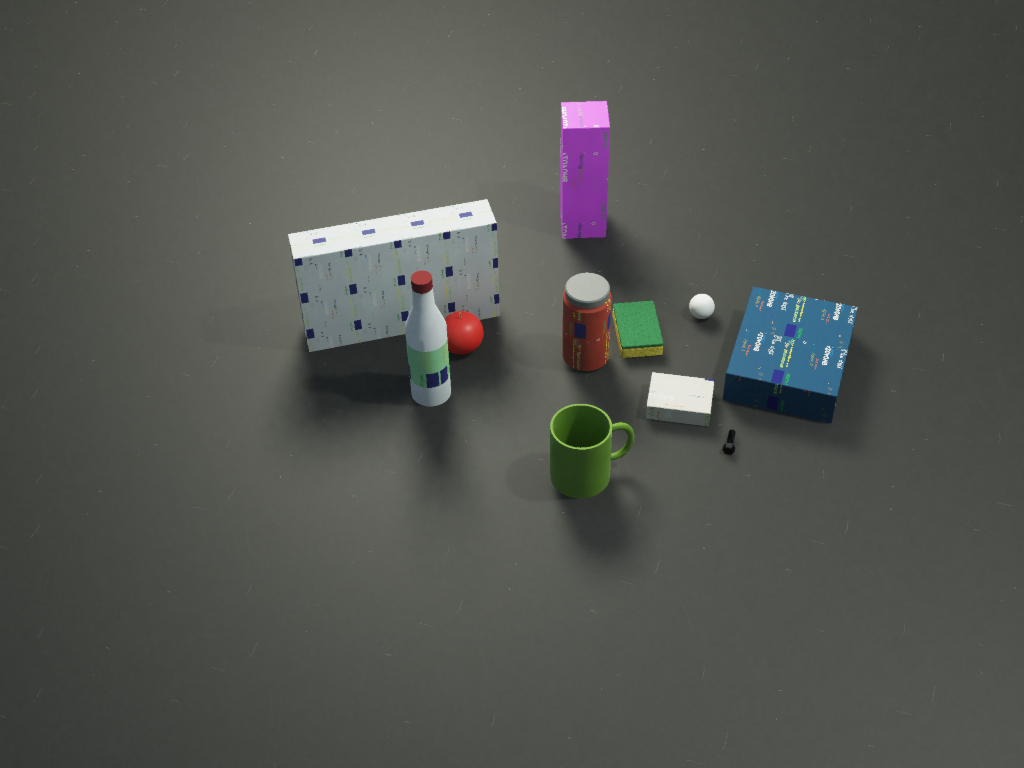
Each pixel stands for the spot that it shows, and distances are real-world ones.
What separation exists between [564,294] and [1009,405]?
0.68 meters

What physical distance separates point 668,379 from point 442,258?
38.6 cm

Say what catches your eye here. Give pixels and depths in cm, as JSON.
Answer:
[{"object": "box", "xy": [380, 264], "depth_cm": 213.3}, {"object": "bottle", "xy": [427, 345], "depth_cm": 204.5}]

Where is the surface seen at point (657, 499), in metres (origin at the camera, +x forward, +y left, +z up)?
(2.002, -0.205, -0.162)

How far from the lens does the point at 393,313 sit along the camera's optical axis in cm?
220.9

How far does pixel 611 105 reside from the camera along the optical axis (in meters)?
2.67

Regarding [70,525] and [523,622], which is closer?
[523,622]

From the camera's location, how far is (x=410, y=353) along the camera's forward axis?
2072 millimetres

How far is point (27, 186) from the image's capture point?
8.300 feet

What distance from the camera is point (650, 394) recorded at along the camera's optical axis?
2.10m

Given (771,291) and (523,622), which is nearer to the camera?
(523,622)

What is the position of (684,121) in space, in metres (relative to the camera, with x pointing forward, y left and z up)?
(2.628, -0.318, 0.485)

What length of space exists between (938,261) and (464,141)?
863 millimetres

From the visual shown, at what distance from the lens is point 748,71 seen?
273.8 centimetres

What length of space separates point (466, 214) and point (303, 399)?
1.222 ft

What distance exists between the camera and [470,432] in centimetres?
209.8

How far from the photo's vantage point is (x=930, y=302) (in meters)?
2.27

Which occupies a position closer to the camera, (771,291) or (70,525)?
(70,525)
